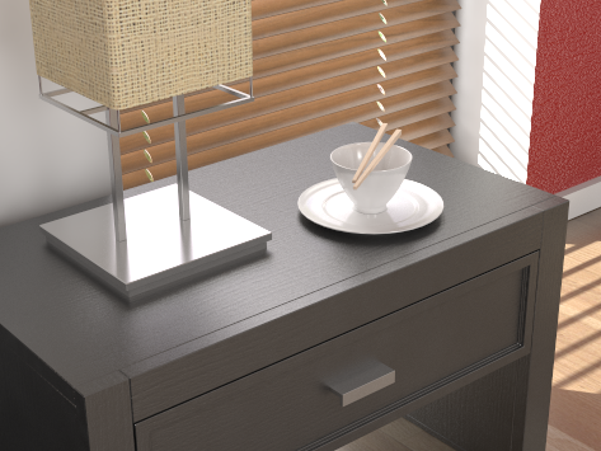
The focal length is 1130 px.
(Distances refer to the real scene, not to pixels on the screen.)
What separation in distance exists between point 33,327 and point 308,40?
103 centimetres

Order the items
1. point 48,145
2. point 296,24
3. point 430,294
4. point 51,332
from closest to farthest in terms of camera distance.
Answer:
point 51,332 → point 430,294 → point 48,145 → point 296,24

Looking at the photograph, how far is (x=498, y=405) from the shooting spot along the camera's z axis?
5.16 ft

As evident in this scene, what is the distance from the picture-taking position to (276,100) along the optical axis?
204 centimetres

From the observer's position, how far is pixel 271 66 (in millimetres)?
2002

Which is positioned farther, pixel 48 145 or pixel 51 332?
pixel 48 145

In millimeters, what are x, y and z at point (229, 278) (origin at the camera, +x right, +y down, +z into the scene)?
(-79, 59, 1250)

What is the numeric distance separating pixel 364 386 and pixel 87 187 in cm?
48

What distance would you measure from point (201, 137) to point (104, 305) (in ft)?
2.64

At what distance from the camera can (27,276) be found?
1257mm

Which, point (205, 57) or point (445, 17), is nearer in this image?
point (205, 57)

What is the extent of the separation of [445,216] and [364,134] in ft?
1.02

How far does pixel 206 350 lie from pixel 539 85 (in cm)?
130

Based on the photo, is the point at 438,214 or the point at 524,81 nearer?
the point at 438,214

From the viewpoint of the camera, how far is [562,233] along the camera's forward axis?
4.77ft

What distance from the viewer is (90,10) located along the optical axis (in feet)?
3.66

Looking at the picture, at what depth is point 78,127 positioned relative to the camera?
57.4 inches

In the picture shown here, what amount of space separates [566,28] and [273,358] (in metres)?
1.28

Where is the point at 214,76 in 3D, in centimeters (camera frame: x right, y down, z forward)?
(-9, -16, 120)

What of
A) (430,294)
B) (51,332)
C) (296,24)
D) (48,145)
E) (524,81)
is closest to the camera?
(51,332)

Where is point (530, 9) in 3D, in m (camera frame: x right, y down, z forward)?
(0.43, -0.41, 2.17)

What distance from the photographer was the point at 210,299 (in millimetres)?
1208

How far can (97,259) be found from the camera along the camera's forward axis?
1250 millimetres
